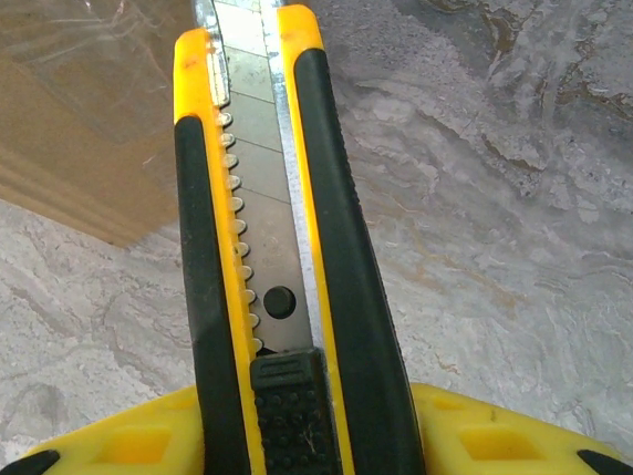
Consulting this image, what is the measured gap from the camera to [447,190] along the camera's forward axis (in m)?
0.249

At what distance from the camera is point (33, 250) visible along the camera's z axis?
0.247m

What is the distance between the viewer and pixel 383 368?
67 mm

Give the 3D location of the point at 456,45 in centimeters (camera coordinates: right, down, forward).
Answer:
(8.6, -11.8, 26.7)

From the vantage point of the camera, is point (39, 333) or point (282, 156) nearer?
point (282, 156)

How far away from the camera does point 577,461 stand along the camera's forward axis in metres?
0.060

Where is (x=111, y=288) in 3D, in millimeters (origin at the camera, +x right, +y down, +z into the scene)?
(-116, 29, 242)

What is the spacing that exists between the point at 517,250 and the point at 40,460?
0.777 ft

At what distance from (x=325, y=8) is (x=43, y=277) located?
23.6 centimetres

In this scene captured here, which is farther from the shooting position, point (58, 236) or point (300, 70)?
point (58, 236)

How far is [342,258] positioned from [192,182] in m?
0.030

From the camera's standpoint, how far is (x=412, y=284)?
9.41 inches

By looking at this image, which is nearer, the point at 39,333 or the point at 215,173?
the point at 215,173

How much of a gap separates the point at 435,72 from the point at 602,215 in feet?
0.417

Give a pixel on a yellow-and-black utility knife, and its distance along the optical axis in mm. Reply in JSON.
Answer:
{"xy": [279, 251], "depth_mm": 75}

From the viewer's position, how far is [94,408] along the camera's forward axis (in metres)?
0.229

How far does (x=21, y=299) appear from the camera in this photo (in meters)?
0.242

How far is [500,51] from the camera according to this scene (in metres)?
0.265
